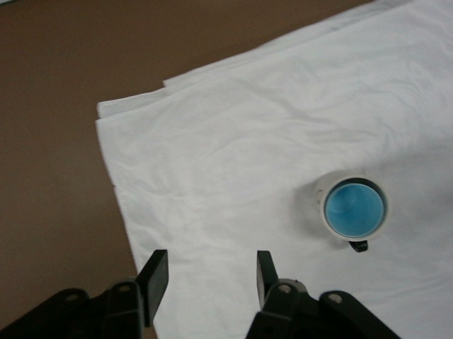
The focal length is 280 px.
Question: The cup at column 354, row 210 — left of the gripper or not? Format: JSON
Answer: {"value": false}

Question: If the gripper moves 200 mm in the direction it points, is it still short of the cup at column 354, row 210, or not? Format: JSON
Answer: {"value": true}

